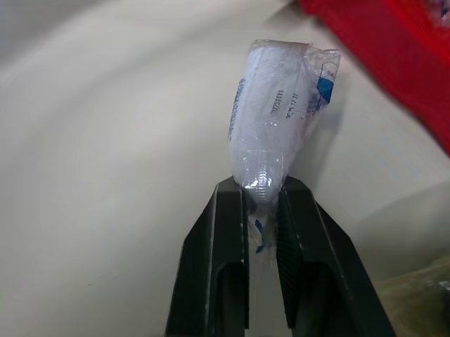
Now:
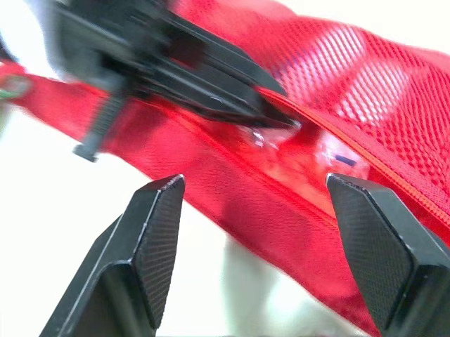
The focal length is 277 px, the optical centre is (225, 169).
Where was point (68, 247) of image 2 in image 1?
[201, 83]
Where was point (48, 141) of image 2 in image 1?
out of view
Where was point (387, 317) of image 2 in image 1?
on the gripper
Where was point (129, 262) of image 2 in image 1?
on the gripper
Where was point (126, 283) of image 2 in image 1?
on the gripper
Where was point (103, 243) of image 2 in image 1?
on the gripper
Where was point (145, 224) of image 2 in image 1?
on the gripper
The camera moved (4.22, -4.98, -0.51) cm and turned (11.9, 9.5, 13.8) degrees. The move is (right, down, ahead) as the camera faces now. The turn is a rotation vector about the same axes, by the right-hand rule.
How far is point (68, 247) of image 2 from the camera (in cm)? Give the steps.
Match in image 1: (201, 83)
Lens distortion: small
With the camera's turn undone = (201, 83) rotated by (-11.9, -9.5, -13.8) degrees = (143, 154)
Parallax in y = 154 - 247 = -93 px
Pixels from centre = 154 - 169 = -15 px
Depth = (focal length · move down - pixels from centre · move ahead) / parallax = (277 · (-4.98) - (-15) · (-0.51)) / (-93) = (-1379.46 - 7.65) / (-93) = -1387.11 / (-93) = 14.9 cm
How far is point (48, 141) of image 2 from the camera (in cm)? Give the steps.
Match in image 1: out of view, so can't triangulate
Depth by eye ≈ 18.7 cm
